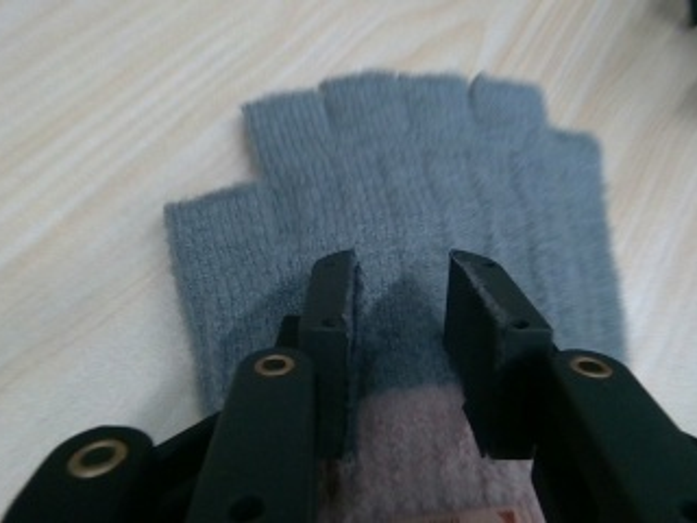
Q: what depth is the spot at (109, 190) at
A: Depth: 14.0 centimetres.
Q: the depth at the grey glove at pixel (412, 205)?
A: That's 13.6 centimetres.
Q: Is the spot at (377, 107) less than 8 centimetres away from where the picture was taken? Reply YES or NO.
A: NO
